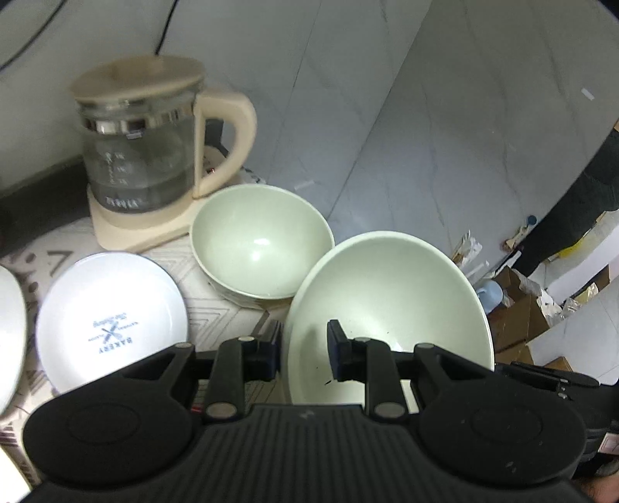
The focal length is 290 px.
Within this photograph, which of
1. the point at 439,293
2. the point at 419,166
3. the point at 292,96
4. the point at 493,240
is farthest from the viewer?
the point at 419,166

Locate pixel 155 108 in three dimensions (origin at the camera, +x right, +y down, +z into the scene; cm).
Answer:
(-13.9, -13.9, 21.1)

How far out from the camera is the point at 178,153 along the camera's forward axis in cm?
27.0

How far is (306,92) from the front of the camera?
0.57 meters

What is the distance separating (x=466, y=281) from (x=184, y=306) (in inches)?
9.98

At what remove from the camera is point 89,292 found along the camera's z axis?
0.25 m

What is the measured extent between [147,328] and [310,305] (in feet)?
0.65

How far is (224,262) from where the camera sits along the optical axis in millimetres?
346

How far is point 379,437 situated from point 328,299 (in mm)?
136

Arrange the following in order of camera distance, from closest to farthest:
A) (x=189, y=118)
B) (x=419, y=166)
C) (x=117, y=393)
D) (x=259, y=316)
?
(x=117, y=393) → (x=189, y=118) → (x=259, y=316) → (x=419, y=166)

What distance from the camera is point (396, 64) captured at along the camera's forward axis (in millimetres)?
671

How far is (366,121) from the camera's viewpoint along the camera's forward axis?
32.31 inches

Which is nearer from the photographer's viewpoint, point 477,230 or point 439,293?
point 439,293

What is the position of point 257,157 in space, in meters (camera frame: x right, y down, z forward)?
(-0.116, -0.240, 0.641)

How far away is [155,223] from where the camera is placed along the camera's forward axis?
0.31m

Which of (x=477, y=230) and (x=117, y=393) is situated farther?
(x=477, y=230)

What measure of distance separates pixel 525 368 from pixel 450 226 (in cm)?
73.3

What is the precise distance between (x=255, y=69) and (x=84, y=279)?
446 millimetres

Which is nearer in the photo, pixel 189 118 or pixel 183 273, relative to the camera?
pixel 189 118

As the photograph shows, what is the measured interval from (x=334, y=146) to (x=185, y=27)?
1.917 ft

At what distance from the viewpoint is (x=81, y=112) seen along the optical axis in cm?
19.0

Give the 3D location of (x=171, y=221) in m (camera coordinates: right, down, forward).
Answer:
(-0.167, -0.047, 0.329)

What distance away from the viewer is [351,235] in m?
1.14
